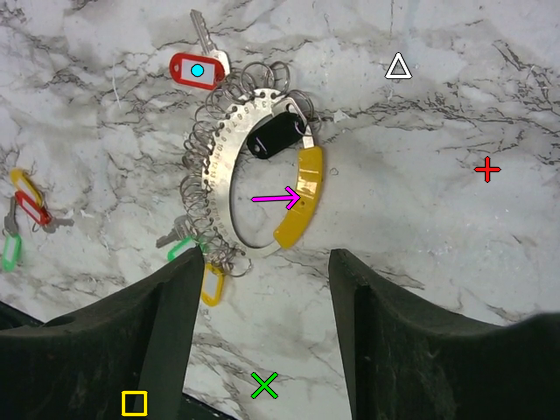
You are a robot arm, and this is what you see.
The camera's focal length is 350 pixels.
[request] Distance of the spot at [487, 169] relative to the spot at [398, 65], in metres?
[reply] Roughly 0.081 metres in a straight line.
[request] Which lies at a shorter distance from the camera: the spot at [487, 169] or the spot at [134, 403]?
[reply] the spot at [134, 403]
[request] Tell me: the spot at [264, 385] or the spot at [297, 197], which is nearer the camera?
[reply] The nearer one is the spot at [297, 197].
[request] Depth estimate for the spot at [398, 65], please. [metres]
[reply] The camera is 0.205 metres from the spot at [398, 65].
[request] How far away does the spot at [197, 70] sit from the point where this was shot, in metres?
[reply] It's roughly 0.255 metres from the lens.
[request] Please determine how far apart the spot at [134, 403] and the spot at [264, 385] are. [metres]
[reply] About 0.270 metres apart.
